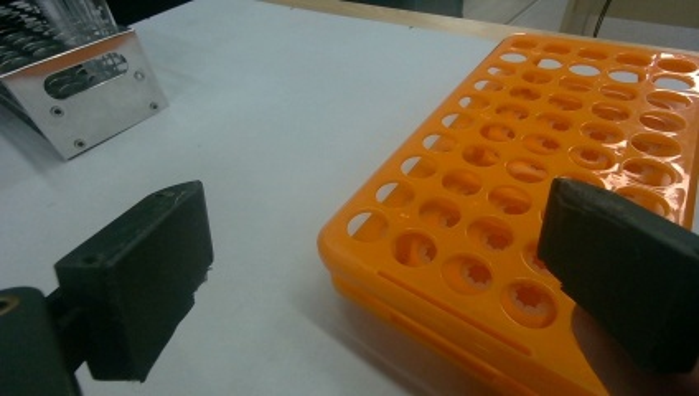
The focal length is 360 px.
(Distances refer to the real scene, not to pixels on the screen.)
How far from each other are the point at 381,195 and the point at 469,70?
21.7cm

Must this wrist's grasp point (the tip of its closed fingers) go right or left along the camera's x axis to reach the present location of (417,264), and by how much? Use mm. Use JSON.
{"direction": "right", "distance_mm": 19}

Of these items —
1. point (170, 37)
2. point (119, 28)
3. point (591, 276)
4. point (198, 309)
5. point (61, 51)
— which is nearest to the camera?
point (591, 276)

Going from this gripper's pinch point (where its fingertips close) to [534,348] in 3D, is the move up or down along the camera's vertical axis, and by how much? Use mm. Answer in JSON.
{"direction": "down", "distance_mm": 41}

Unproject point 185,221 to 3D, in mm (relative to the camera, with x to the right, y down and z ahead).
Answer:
(-36, 5, 78)

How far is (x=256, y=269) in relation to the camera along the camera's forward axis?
0.20 metres

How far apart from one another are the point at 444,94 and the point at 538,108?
0.12 metres

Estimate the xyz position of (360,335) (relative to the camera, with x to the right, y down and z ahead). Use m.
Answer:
(0.005, 0.065, 0.169)

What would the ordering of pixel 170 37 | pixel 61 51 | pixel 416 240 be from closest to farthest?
pixel 416 240 → pixel 61 51 → pixel 170 37

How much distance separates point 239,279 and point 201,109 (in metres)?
0.20

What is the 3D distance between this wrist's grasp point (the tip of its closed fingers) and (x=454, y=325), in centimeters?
4.8

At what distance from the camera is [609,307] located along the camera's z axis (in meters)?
0.07

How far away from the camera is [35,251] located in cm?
22.9

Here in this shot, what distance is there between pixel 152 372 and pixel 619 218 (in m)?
0.19

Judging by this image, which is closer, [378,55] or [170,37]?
[378,55]

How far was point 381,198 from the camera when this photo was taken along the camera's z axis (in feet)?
0.61

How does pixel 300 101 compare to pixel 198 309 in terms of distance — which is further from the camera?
pixel 300 101

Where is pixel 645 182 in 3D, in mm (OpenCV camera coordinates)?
(131, -7, 157)

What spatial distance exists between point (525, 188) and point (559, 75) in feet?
0.37

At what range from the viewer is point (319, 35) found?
0.44 meters

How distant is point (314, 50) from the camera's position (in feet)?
1.34

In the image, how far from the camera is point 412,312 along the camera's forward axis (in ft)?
0.44

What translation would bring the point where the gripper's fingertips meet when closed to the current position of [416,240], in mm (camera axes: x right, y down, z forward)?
(19, 11, 38)

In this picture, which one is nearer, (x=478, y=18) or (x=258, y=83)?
(x=258, y=83)

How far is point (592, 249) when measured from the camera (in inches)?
2.80

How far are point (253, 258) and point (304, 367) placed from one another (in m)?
0.07

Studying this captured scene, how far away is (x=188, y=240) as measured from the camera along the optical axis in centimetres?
7.9
